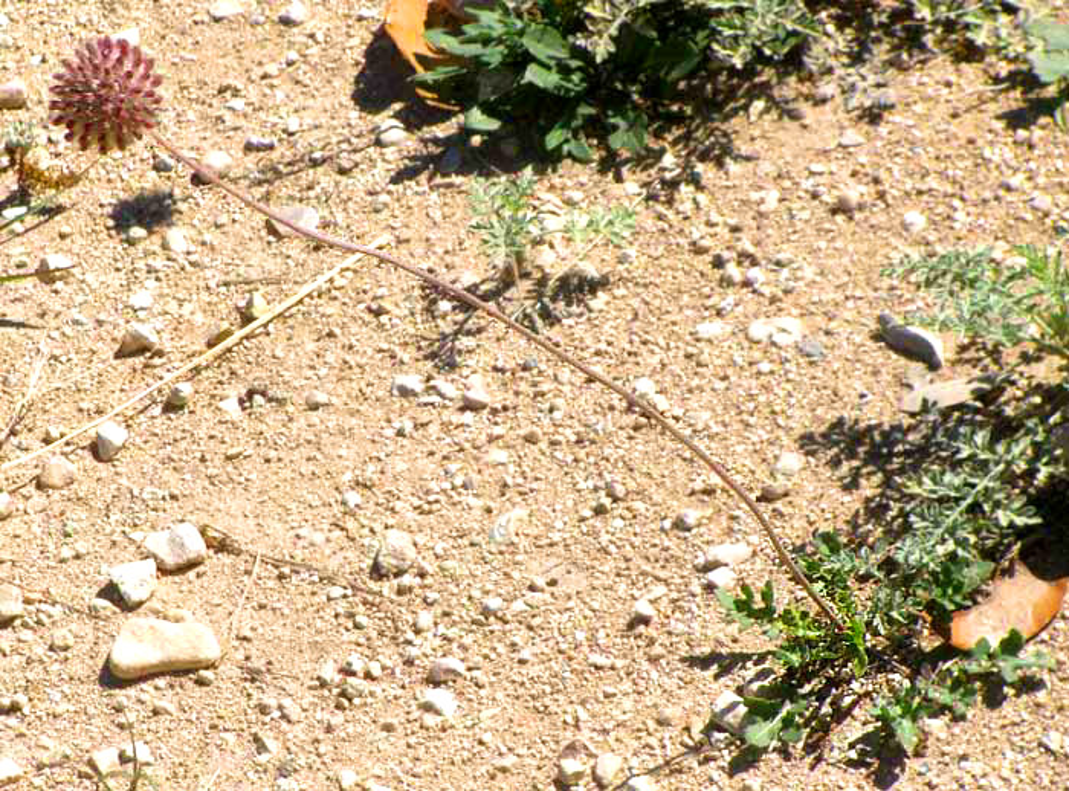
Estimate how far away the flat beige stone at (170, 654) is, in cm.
287.7
